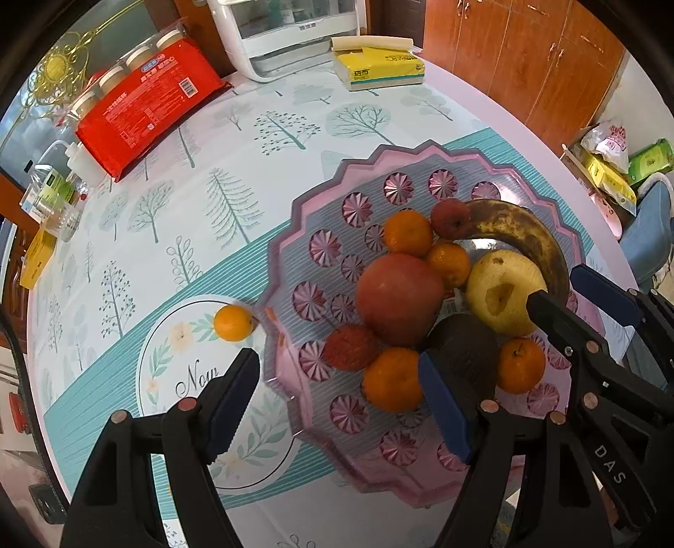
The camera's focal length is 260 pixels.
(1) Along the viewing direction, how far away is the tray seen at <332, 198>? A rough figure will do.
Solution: 19 centimetres.
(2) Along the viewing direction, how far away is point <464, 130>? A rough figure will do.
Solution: 28 centimetres.
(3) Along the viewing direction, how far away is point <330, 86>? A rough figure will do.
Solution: 34 centimetres.
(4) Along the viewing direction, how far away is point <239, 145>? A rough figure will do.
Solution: 31 centimetres.
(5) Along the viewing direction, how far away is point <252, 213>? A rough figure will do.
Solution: 27 centimetres.
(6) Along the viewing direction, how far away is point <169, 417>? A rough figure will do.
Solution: 6 centimetres.
